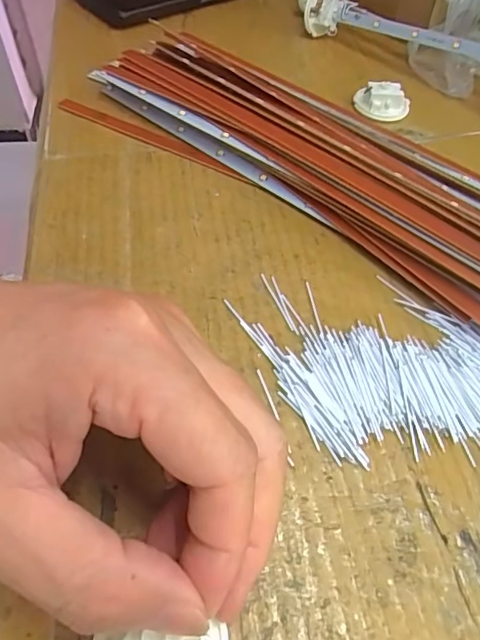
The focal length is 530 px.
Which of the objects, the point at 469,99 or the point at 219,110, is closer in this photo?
the point at 219,110

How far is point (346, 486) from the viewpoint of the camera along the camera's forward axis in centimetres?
19.7

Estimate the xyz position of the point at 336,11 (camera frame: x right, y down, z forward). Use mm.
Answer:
(74, -238, 386)

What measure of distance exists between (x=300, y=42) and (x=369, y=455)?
0.35 m

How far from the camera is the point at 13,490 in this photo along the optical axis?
0.451 ft

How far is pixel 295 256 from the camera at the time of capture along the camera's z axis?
0.27m

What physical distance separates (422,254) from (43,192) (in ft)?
0.67

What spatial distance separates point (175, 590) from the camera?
145 mm

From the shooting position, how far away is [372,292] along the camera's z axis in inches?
9.94

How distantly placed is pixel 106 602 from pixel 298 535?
0.244ft

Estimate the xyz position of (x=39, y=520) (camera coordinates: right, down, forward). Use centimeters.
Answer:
(-4.9, 4.9, 13.8)

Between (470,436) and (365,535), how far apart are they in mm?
59

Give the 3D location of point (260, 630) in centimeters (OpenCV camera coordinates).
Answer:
(0.7, 9.6, 17.0)

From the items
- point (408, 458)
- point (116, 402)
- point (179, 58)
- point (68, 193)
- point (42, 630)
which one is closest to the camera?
point (116, 402)

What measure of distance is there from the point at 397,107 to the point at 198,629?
32.0 cm

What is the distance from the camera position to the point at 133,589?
0.14m

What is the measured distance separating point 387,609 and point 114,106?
31.4 cm

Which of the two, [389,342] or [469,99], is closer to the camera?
[389,342]

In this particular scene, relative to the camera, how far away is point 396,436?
20.7 centimetres

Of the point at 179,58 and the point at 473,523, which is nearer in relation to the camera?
the point at 473,523

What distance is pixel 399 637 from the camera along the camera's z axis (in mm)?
169

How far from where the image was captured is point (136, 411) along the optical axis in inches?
5.15

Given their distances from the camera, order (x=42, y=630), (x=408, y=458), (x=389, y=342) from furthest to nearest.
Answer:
1. (x=389, y=342)
2. (x=408, y=458)
3. (x=42, y=630)
